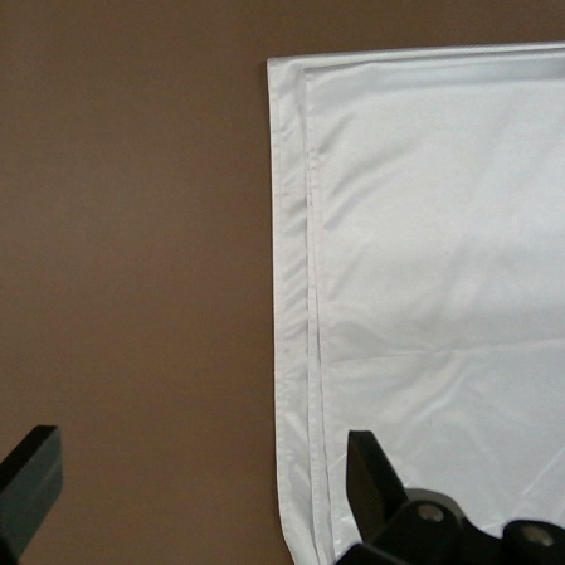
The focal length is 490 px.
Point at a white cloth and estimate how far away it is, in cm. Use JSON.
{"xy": [453, 184], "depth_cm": 58.6}
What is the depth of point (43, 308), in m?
0.61
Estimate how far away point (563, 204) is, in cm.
58.5
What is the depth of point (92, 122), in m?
0.59
